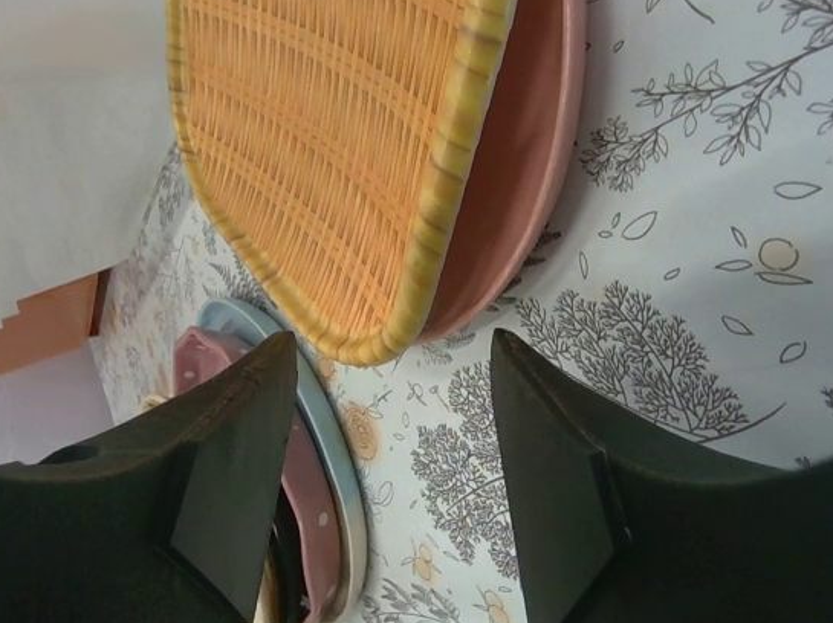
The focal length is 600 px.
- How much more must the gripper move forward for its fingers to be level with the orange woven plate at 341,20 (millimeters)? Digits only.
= 111
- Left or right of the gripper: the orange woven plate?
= left
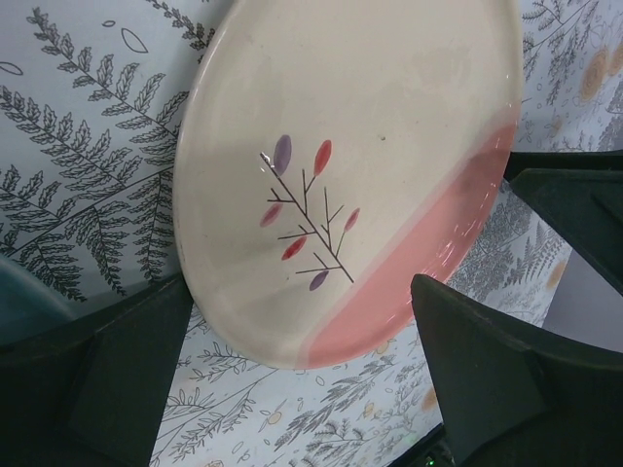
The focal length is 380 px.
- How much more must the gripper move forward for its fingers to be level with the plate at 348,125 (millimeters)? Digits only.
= 57
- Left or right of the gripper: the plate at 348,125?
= right
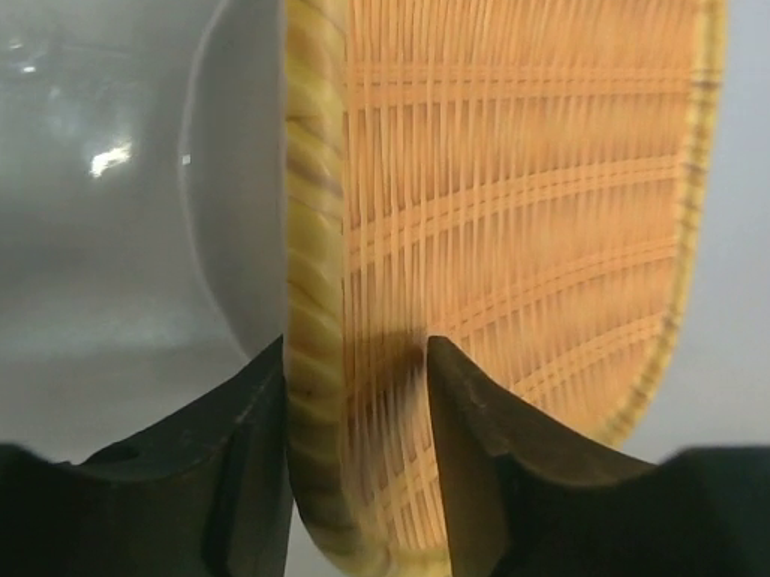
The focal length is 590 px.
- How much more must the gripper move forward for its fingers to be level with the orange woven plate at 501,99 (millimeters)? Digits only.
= 60
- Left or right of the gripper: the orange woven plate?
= right
